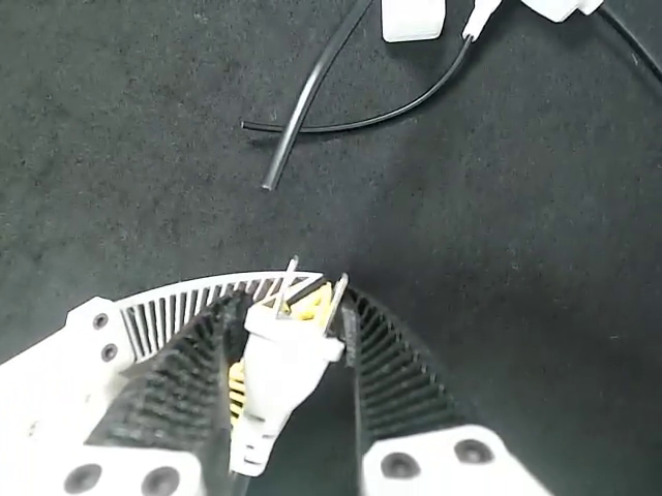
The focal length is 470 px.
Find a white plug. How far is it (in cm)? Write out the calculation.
Pixel: (408, 20)
Opposite edges: (382, 21), (444, 21)
Apparent size = 444 − 382 = 62 px
Actual size ≈ 2.8 cm
Depth = focal length × actual size / apparent size = 470 × 2.8 / 62 = 21.2 cm
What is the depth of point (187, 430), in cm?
8.2
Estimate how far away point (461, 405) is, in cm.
8.8
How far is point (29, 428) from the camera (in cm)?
12.2
